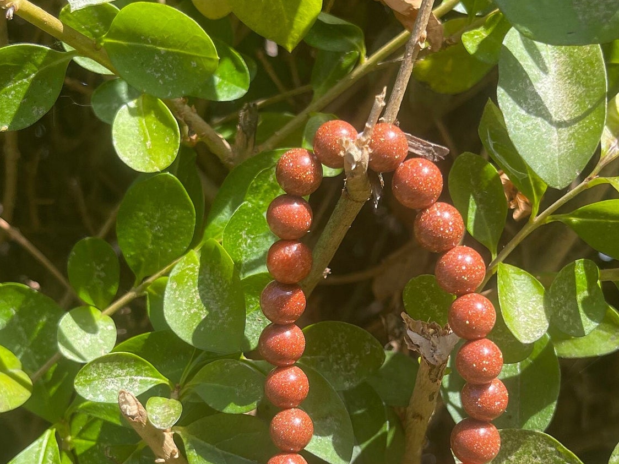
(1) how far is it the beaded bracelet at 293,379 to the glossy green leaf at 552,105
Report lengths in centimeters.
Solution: Best guess: 6.6 cm.
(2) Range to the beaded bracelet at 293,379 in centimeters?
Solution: The camera is 20.6 cm from the beaded bracelet at 293,379.
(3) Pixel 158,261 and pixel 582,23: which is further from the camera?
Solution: Pixel 158,261 is the farther one.
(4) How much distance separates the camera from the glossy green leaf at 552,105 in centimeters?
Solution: The depth is 20.3 cm.
